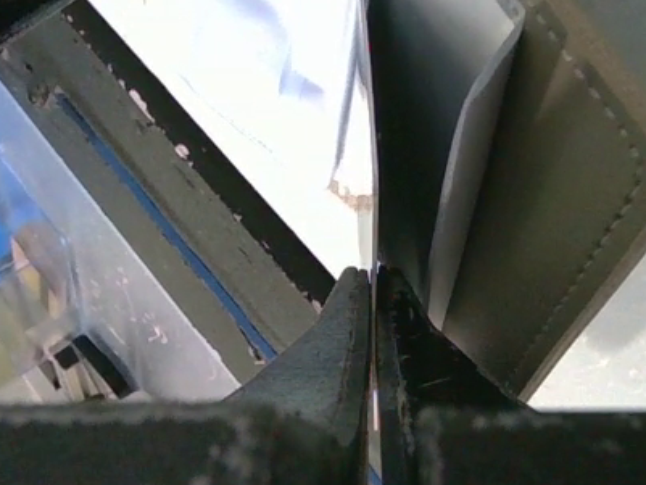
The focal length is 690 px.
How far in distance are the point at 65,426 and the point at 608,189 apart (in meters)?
0.087

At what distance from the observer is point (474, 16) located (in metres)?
0.110

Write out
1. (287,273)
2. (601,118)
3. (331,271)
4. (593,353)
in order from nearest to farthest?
1. (601,118)
2. (593,353)
3. (331,271)
4. (287,273)

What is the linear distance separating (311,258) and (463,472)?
7.51 inches

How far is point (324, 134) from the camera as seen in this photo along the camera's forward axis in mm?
164

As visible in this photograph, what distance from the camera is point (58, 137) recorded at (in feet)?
1.172

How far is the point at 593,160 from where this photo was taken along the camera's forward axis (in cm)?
10.2

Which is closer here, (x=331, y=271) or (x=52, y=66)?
(x=331, y=271)

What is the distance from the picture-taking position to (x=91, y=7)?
25.2 cm

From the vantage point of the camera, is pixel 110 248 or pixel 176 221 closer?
pixel 176 221

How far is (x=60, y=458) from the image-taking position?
35 millimetres

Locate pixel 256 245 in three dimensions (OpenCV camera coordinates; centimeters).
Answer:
(-2.2, 0.1, 24.3)

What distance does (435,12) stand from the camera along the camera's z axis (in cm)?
11.6

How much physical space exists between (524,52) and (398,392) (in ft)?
0.186

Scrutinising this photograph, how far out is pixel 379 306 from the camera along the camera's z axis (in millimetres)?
118

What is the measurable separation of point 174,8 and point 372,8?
0.086 metres

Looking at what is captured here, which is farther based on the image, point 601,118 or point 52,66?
point 52,66

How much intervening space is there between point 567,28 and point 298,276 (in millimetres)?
146

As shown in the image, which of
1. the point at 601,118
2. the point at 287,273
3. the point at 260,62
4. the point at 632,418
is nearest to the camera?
the point at 632,418

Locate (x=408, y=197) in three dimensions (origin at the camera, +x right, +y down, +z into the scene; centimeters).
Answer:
(1.8, -0.9, 14.2)

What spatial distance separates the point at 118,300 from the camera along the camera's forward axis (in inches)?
17.89

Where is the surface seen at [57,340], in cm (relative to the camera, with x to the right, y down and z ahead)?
(-24.0, 8.8, 65.5)

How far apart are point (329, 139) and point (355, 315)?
6.3 centimetres
